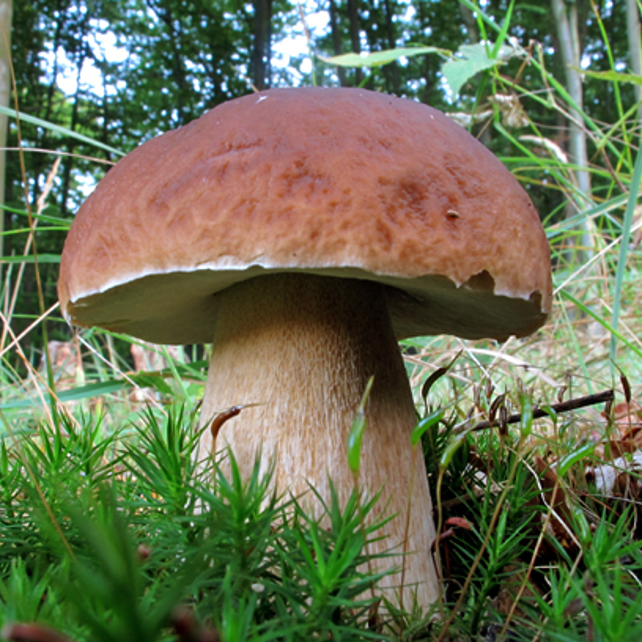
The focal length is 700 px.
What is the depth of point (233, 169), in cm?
18.0
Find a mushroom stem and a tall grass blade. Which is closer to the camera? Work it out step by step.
Mushroom stem: pixel (318, 409), depth ≈ 21.1 cm
Tall grass blade: pixel (627, 241), depth ≈ 26.7 cm
Compare the depths: 21.1 < 26.7
Closer to the camera: mushroom stem
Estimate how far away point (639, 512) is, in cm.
22.3
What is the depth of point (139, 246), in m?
0.184
